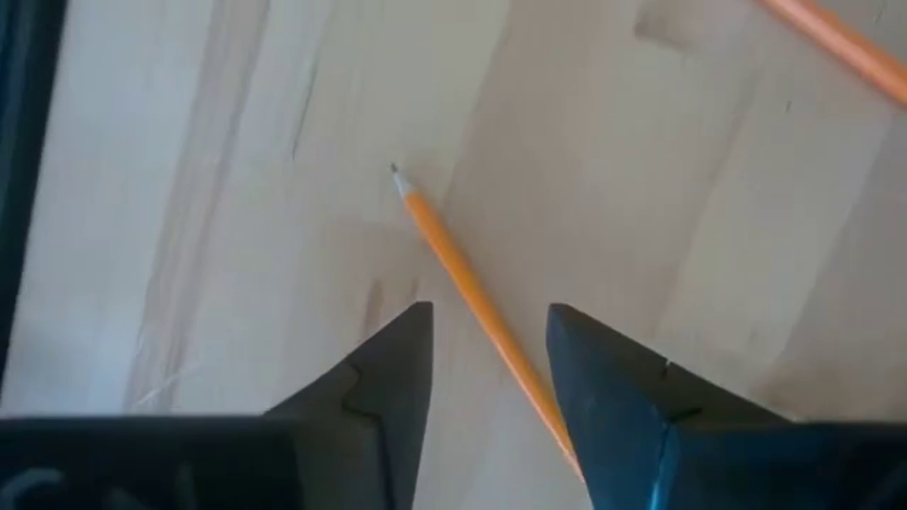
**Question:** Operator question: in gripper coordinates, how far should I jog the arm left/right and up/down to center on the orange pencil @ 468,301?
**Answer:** 0.2 in left; 0.8 in down

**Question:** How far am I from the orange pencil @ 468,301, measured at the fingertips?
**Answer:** 2.5 in

